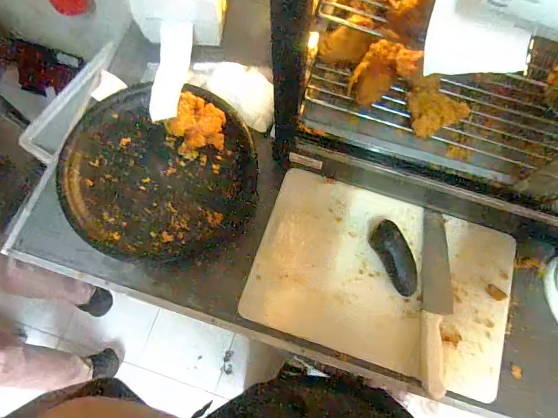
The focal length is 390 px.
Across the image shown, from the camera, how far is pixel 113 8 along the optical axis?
3.903ft

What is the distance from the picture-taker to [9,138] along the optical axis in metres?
1.23

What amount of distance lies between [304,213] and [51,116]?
1061mm

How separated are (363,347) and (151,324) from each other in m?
0.98

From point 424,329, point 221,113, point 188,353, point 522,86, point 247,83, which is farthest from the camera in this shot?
point 188,353

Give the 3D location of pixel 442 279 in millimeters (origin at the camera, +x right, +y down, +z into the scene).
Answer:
(291, 125, 689)

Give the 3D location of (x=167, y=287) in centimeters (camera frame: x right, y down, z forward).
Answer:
(-19.6, 13.7, 67.8)

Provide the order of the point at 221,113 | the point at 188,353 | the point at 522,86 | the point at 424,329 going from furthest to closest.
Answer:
1. the point at 188,353
2. the point at 221,113
3. the point at 424,329
4. the point at 522,86

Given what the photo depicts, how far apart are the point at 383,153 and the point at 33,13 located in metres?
1.48

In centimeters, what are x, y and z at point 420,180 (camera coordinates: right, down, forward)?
(26.5, -5.4, 72.7)

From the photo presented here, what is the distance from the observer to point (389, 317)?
663 millimetres

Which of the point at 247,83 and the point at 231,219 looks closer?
the point at 231,219

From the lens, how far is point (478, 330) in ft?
2.17

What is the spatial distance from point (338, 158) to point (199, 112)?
273 mm

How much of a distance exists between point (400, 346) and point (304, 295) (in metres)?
0.18

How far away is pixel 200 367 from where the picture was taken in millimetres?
1381

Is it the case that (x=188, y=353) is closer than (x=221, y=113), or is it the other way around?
(x=221, y=113)

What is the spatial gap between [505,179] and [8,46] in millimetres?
1674

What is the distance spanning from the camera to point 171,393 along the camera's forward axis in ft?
4.46

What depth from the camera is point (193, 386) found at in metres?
1.37

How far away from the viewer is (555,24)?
0.769ft

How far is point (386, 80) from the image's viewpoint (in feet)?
2.01

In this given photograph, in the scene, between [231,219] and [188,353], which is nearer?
[231,219]
